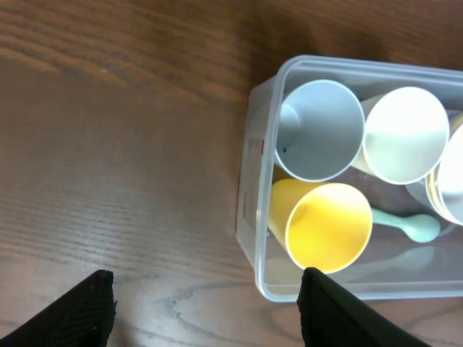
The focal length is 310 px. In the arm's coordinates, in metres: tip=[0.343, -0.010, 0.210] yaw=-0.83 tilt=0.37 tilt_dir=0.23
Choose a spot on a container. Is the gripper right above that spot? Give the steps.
Container: at (453, 266)
Spot straight below the gripper: (157, 177)
Gap right in the picture ~ 0.329 m
Gap up in the picture ~ -0.101 m
Picture right, in the arm's axes = (cos(yaw), sin(yaw)) = (cos(-0.83), sin(-0.83)) = (0.675, -0.738)
Picture up, in the arm's axes = (-sin(yaw), cos(yaw)) = (0.738, 0.675)
Move = gap right * picture right + gap up * picture up = 0.329 * (0.675, -0.738) + (-0.101) * (0.738, 0.675) = (0.148, -0.311) m
New position = tip + move = (0.343, -0.010) + (0.148, -0.311) = (0.491, -0.321) m
Distance to move = sqrt(0.148**2 + (-0.311)**2) = 0.344 m
Lined up (within 0.02 m)? 0.344 >= 0.02, so no
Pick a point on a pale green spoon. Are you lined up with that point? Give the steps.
Pale green spoon: at (420, 226)
Spot straight below the gripper: (157, 177)
Gap right in the picture ~ 0.301 m
Gap up in the picture ~ -0.059 m
Picture right, in the arm's axes = (cos(yaw), sin(yaw)) = (cos(-0.83), sin(-0.83)) = (0.675, -0.738)
Picture up, in the arm's axes = (-sin(yaw), cos(yaw)) = (0.738, 0.675)
Move = gap right * picture right + gap up * picture up = 0.301 * (0.675, -0.738) + (-0.059) * (0.738, 0.675) = (0.160, -0.262) m
New position = tip + move = (0.343, -0.010) + (0.160, -0.262) = (0.503, -0.272) m
Distance to move = sqrt(0.160**2 + (-0.262)**2) = 0.307 m
Lined up (within 0.02 m)? 0.307 >= 0.02, so no
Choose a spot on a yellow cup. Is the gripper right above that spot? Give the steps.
Yellow cup: at (320, 211)
Spot straight below the gripper: (157, 177)
Gap right in the picture ~ 0.152 m
Gap up in the picture ~ -0.028 m
Picture right, in the arm's axes = (cos(yaw), sin(yaw)) = (cos(-0.83), sin(-0.83)) = (0.675, -0.738)
Picture up, in the arm's axes = (-sin(yaw), cos(yaw)) = (0.738, 0.675)
Move = gap right * picture right + gap up * picture up = 0.152 * (0.675, -0.738) + (-0.028) * (0.738, 0.675) = (0.082, -0.131) m
New position = tip + move = (0.343, -0.010) + (0.082, -0.131) = (0.425, -0.141) m
Distance to move = sqrt(0.082**2 + (-0.131)**2) = 0.155 m
Lined up (within 0.02 m)? 0.155 >= 0.02, so no
